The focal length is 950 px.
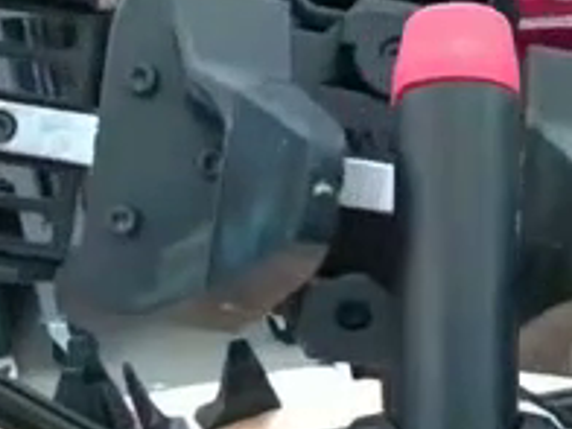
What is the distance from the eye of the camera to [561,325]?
0.440 ft

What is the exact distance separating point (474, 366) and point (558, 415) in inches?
20.76

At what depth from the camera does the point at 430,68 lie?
3.99 inches

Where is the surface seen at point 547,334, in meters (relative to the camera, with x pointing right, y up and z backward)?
(0.039, -0.018, -0.137)

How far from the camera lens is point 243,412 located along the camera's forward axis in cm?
65.2

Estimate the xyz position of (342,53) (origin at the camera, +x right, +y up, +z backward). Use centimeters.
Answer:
(1.2, 3.2, -19.2)

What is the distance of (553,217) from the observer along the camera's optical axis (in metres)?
0.122

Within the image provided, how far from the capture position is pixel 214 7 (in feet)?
0.534

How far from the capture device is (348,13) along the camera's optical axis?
0.199 m

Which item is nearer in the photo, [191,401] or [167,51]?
[167,51]

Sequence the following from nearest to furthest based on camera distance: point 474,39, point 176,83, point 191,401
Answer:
point 474,39
point 176,83
point 191,401

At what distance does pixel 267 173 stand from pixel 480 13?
1.23 inches

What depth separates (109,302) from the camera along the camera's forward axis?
165 mm

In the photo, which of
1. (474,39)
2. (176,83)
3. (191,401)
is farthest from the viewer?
(191,401)

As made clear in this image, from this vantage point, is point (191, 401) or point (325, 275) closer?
point (325, 275)

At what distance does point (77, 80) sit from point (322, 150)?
9.5cm

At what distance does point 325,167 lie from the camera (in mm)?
109

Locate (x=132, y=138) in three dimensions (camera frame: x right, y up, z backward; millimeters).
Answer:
(-26, 13, -165)

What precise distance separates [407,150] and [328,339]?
0.095m

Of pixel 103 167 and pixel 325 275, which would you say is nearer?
pixel 103 167

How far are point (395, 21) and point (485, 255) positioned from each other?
108 millimetres

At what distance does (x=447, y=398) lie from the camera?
93mm
